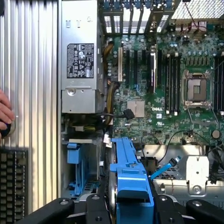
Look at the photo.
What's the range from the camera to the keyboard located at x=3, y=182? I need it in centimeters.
approximately 49.2 centimeters
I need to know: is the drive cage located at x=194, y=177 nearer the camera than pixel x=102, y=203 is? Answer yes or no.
no
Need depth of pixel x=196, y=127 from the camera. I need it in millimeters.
approximately 477 millimeters
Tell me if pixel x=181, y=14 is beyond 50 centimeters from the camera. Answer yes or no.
no
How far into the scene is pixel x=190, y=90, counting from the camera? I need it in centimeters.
approximately 47.3 centimeters
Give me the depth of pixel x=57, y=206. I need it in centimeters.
approximately 9.0 centimeters
